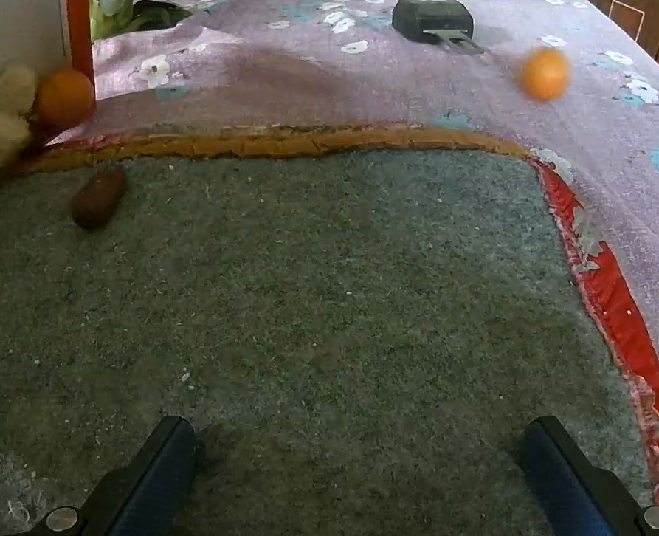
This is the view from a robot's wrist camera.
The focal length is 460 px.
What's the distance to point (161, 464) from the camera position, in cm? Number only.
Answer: 8.7
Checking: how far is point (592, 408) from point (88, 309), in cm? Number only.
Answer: 16.5
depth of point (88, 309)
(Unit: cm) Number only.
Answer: 14.4
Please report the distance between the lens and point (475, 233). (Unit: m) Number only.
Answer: 0.156
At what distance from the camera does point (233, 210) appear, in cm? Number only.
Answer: 17.0
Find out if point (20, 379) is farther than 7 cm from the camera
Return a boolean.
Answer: True
